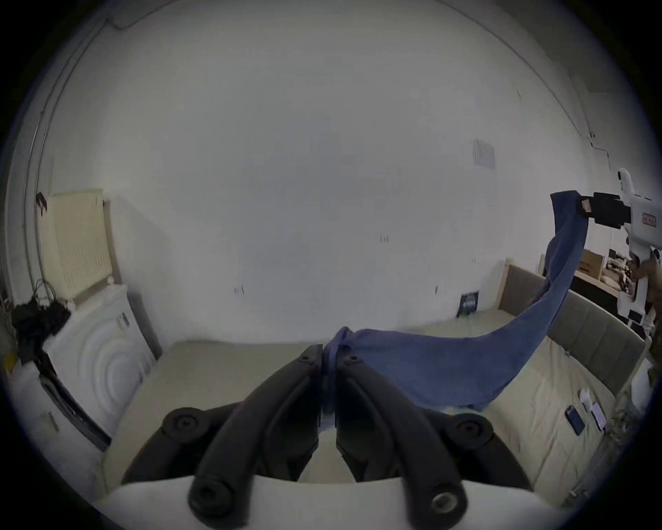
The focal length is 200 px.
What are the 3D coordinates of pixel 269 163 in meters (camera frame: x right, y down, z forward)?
(-0.234, -0.387, 0.651)

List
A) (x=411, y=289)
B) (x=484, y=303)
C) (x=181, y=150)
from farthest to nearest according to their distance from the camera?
(x=484, y=303)
(x=411, y=289)
(x=181, y=150)

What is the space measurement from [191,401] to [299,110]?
115.2 centimetres

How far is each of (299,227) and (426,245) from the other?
0.590 m

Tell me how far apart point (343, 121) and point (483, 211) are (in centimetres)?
89.0

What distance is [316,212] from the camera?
2.421 ft

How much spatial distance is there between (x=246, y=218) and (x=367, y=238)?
1.630 feet

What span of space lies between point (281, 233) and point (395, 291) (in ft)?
1.919

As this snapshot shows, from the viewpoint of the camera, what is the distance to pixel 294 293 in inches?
32.44

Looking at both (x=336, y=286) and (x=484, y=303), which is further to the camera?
(x=484, y=303)

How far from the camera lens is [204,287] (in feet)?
2.469

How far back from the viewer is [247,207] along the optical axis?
688 millimetres

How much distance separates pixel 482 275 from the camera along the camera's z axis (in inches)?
39.24

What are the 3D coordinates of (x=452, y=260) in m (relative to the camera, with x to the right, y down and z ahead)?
(0.649, -0.030, 0.918)

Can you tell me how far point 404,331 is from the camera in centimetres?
93.4

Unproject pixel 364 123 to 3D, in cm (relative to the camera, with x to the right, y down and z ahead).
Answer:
(13.6, -58.0, 65.4)

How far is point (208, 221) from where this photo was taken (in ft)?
2.214

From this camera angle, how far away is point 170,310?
29.64 inches

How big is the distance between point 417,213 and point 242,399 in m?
1.017

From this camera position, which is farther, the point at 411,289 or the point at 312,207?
the point at 411,289

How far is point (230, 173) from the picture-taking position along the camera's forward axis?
63.5cm

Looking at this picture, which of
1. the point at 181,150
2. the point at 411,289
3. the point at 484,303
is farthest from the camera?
the point at 484,303

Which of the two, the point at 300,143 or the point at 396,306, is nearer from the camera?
the point at 300,143
